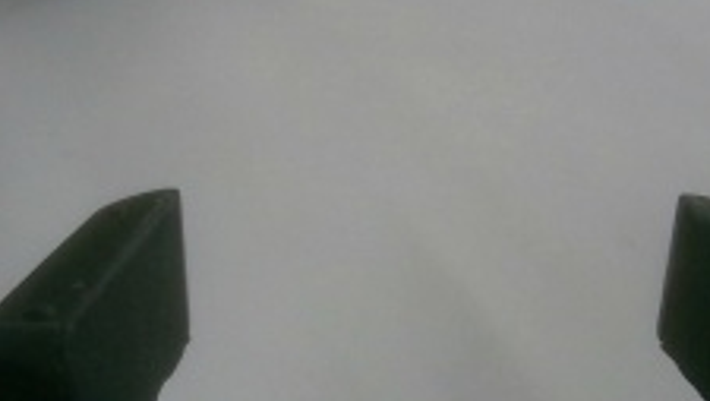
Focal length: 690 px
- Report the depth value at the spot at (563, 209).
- 234 millimetres
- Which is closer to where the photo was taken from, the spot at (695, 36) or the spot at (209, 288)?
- The spot at (209, 288)
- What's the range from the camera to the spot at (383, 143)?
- 257 millimetres
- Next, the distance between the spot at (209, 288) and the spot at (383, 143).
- 83 millimetres
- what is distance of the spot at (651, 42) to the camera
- 276 millimetres
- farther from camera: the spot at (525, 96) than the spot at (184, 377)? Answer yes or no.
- Yes
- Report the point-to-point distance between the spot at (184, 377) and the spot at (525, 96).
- 161 millimetres
